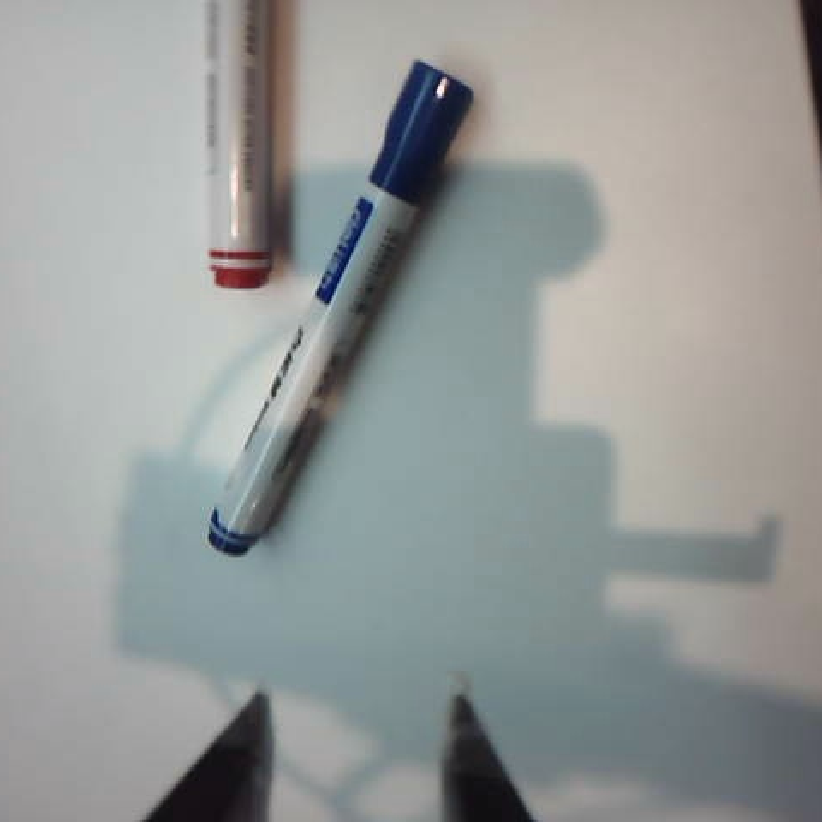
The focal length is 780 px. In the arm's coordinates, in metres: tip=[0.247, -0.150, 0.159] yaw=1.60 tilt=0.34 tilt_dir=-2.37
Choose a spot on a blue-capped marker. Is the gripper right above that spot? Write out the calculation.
Blue-capped marker: pixel (333, 312)
Spot straight below the gripper: (510, 433)
Offset right in the picture ≈ -0.046 m
Offset up in the picture ≈ 0.033 m
Picture right, in the arm's axes = (cos(yaw), sin(yaw)) = (cos(1.60), sin(1.60)) = (-0.029, 1.000)
Picture up, in the arm's axes = (-sin(yaw), cos(yaw)) = (-1.000, -0.029)
Move = offset right · picture right + offset up · picture up = -0.046 · (-0.029, 1.000) + 0.033 · (-1.000, -0.029) = (-0.032, -0.047) m
New position = tip + move = (0.247, -0.150) + (-0.032, -0.047) = (0.215, -0.197) m
Length of the move = √((-0.032)² + (-0.047)²) = 0.057 m
Lined up (within 0.02 m)? 0.057 ≥ 0.02, so no
